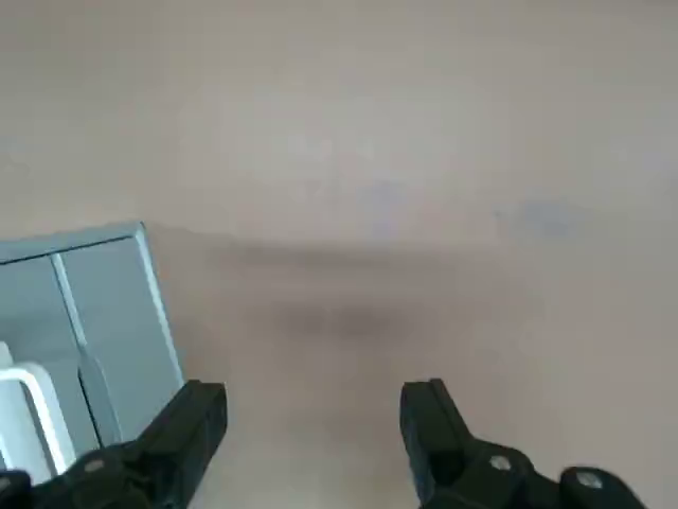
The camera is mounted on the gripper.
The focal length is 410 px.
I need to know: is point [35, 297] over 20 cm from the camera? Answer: Yes
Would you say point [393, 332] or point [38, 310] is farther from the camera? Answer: Point [393, 332]
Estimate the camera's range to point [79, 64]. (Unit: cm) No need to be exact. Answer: About 50 cm
